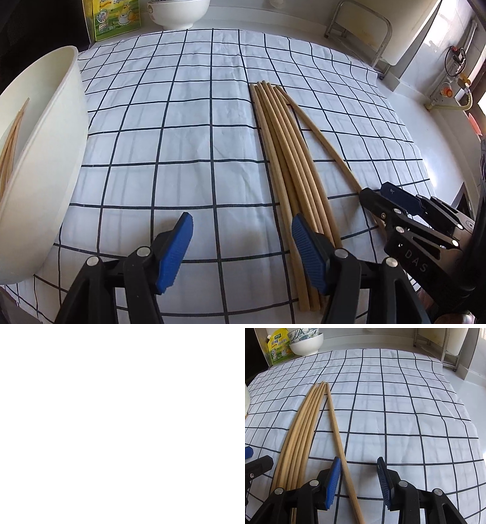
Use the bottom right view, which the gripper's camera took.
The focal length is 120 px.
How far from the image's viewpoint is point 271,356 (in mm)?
365

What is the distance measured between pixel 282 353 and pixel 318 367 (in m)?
0.31

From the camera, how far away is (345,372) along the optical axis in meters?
0.25

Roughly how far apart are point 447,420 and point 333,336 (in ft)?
1.68

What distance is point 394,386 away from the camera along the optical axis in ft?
0.69

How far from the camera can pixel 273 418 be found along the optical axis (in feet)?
0.56

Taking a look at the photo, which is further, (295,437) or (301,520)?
(295,437)

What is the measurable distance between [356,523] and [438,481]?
101mm

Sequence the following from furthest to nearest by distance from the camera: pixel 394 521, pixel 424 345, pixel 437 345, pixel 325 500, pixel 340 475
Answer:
pixel 424 345
pixel 437 345
pixel 340 475
pixel 394 521
pixel 325 500

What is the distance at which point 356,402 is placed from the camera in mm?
185

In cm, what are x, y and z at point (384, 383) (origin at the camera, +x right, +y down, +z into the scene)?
(3.6, -8.1, 21.6)

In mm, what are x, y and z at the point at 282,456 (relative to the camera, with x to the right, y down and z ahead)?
(-108, 38, 125)

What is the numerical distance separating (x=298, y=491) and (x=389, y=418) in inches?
5.48

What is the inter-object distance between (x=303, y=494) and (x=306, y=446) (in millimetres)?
88

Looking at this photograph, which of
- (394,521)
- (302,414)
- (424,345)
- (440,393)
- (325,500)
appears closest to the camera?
(325,500)

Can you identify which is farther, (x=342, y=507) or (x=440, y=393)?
(x=440, y=393)

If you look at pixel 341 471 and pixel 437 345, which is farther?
pixel 437 345

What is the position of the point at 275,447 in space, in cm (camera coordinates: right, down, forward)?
(-13.3, 3.1, 13.7)

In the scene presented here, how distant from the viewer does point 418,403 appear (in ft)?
0.60

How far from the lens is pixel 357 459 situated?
130 mm

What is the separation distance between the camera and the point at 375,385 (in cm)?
21.1

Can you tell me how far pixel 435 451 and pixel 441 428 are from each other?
0.136ft

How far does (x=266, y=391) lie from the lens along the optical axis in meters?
0.24
